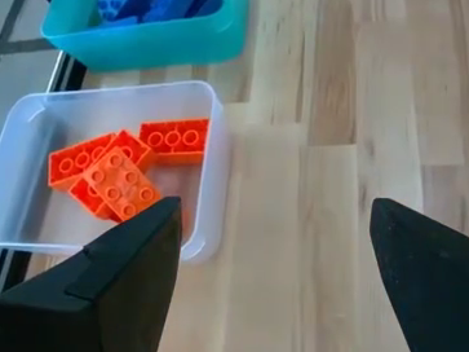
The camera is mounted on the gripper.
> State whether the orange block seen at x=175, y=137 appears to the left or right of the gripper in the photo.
Left.
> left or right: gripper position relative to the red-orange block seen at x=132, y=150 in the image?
Right.
